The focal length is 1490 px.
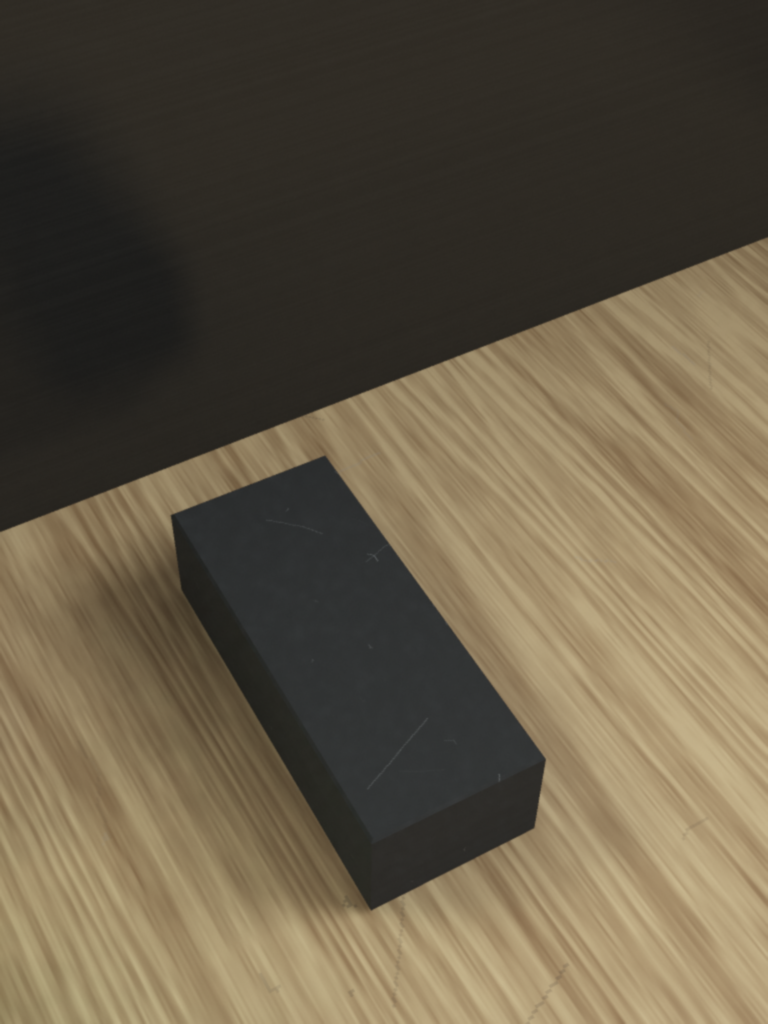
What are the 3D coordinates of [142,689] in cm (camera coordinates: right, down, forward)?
(-5.4, 4.0, 33.4)

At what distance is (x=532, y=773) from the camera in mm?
292

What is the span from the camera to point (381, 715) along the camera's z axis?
0.973ft

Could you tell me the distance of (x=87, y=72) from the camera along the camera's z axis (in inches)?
11.49

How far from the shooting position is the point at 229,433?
38.2 cm

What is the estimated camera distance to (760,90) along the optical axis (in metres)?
0.398

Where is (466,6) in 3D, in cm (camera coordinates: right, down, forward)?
(1.8, -11.1, 32.8)

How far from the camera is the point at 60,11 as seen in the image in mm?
280

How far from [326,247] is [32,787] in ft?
0.464

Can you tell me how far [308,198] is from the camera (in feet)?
1.124

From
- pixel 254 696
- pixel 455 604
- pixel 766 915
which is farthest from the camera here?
pixel 455 604

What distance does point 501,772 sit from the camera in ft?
0.945

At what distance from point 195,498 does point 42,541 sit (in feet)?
0.127

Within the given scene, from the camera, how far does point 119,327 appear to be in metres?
0.340

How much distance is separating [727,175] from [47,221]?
0.199 m

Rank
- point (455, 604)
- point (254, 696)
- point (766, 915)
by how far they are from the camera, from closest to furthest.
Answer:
1. point (766, 915)
2. point (254, 696)
3. point (455, 604)

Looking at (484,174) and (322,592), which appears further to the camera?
(484,174)

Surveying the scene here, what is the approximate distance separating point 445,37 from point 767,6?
9.8 cm

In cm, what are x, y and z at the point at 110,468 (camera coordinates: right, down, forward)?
(-6.8, -1.1, 36.9)

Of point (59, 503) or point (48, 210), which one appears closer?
point (48, 210)

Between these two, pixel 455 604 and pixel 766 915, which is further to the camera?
pixel 455 604

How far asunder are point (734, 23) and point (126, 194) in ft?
0.539

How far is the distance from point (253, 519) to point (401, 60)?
10.7 cm
